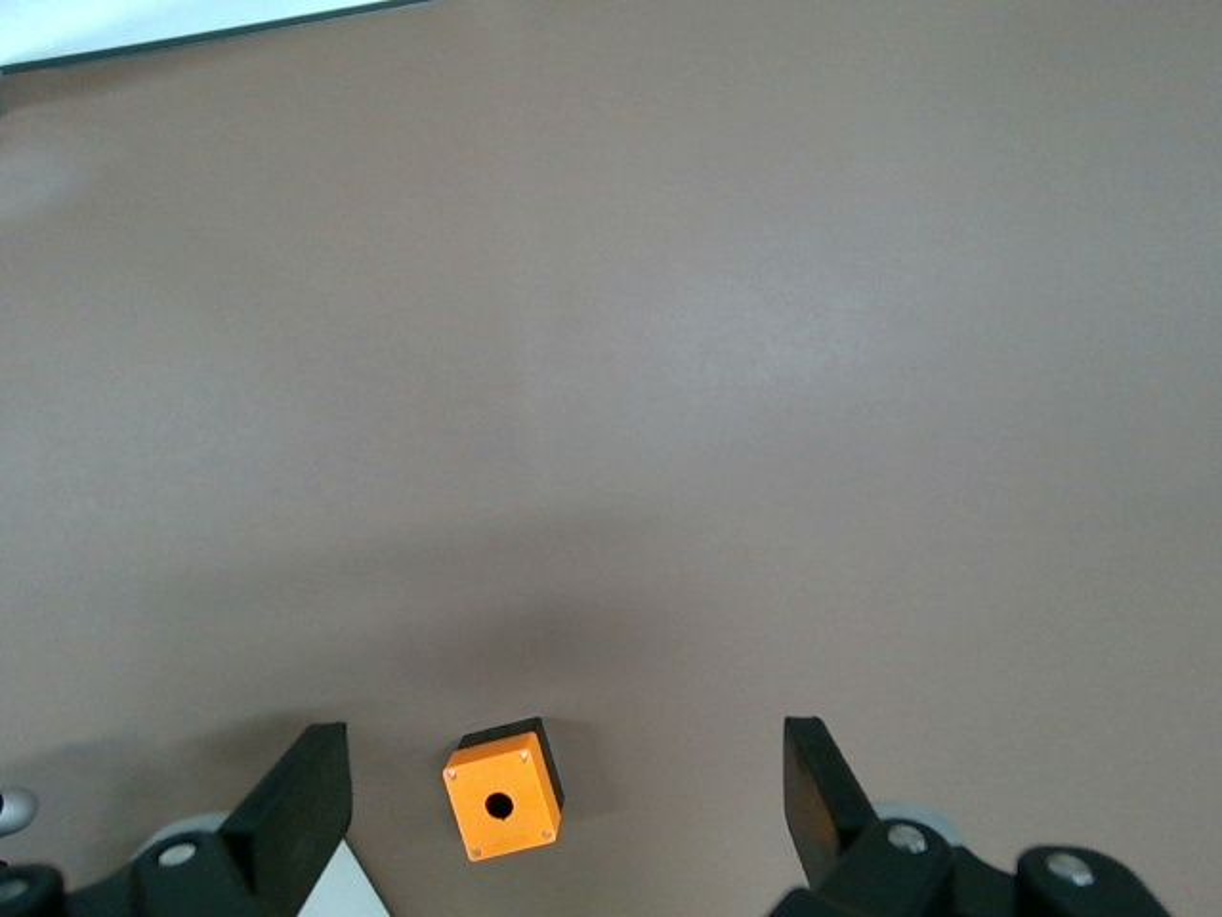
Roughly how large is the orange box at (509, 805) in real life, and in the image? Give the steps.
Physical size ≈ 9.7 cm
Edges: (486, 729), (522, 848)
Size in pixels = √((522 − 486)² + (848 − 729)²) = 124 px
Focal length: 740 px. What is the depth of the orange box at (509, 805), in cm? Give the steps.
Depth = focal length × physical size ÷ size in pixels = 740 × 9.7 ÷ 124 = 57.9 cm
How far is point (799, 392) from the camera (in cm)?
59.9
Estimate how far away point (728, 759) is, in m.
0.627
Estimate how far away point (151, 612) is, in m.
0.644
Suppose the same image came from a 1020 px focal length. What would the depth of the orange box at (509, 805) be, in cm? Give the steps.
Depth = focal length × physical size ÷ size in pixels = 1020 × 9.7 ÷ 124 = 79.8 cm
